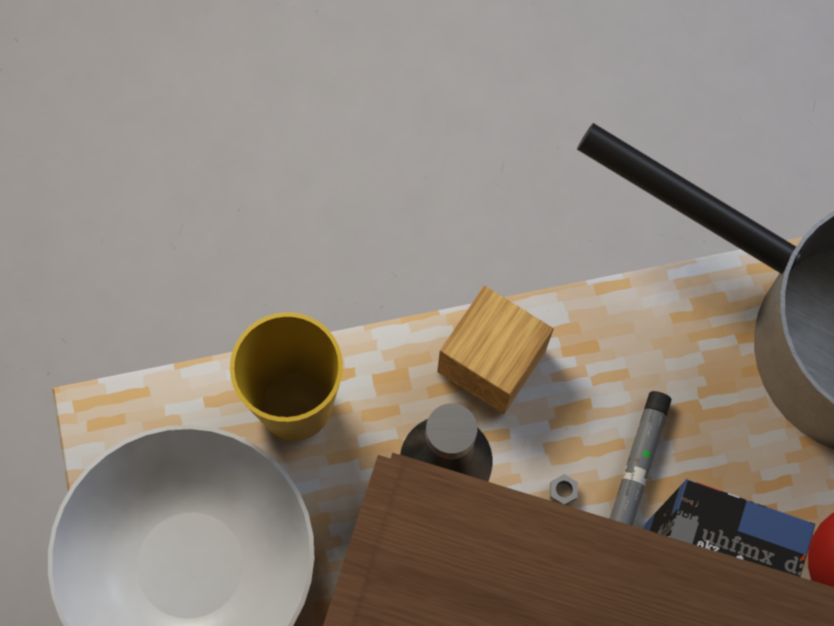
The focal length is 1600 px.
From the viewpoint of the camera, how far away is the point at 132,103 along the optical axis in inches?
74.98

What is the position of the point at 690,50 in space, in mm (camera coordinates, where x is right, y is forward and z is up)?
(332, 1938, 318)

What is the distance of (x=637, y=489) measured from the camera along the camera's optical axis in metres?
1.14

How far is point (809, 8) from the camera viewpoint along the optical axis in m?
1.96

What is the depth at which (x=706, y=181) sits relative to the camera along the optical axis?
1.89 meters

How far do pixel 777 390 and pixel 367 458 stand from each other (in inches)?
11.89

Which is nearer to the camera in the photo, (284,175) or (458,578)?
(458,578)

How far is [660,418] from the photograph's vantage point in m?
1.16

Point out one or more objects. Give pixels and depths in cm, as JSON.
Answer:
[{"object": "nut", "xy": [568, 482], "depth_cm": 115.3}, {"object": "bowl", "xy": [182, 535], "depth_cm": 114.1}]

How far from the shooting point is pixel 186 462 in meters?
1.14

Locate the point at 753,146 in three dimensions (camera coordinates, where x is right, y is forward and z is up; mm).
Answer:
(401, 1903, 199)

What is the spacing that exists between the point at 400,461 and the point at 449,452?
87mm

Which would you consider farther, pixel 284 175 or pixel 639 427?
pixel 284 175

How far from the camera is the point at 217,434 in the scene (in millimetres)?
1114

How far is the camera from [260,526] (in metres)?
1.14

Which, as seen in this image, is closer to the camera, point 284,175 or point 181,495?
point 181,495

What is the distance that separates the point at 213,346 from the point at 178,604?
28.10 inches

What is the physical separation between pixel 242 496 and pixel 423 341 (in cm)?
17.8
